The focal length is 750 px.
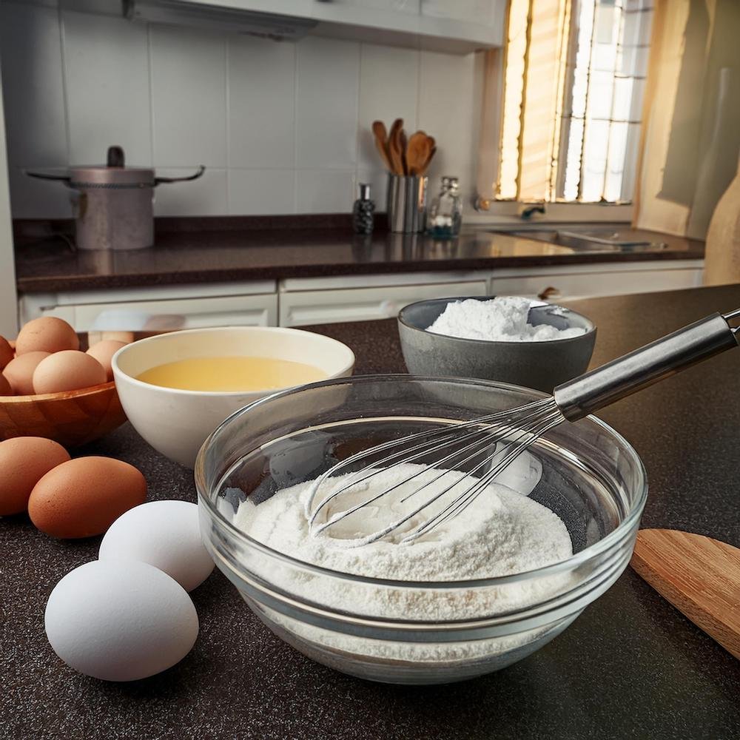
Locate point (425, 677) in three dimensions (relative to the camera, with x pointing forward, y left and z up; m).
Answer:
(0.33, -0.02, -0.14)

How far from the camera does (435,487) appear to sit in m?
0.46

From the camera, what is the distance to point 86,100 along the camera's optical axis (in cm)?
200

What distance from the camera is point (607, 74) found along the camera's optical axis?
8.70 feet

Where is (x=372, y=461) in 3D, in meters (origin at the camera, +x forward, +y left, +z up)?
(0.51, 0.00, -0.06)

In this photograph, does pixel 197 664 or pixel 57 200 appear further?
pixel 57 200

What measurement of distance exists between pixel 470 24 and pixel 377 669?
7.10 feet

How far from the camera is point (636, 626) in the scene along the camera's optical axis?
424mm

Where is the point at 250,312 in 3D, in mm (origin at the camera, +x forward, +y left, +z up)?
(1756, 281, 135)

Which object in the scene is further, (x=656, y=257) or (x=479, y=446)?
(x=656, y=257)

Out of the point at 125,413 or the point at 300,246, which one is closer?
the point at 125,413

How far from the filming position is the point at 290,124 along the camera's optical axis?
2.29m

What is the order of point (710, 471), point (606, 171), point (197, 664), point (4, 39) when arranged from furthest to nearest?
point (606, 171) > point (4, 39) > point (710, 471) > point (197, 664)

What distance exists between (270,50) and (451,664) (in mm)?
2175

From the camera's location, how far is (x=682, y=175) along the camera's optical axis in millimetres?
2734

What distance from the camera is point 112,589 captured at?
0.37 meters

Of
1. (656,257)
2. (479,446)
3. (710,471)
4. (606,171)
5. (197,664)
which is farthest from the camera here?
(606,171)

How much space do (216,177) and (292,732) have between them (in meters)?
2.08

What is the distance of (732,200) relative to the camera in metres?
1.82

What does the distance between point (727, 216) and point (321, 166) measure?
1197 mm

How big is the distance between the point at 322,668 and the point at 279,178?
2103 mm

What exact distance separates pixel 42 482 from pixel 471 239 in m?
2.03

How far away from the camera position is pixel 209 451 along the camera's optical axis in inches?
16.3
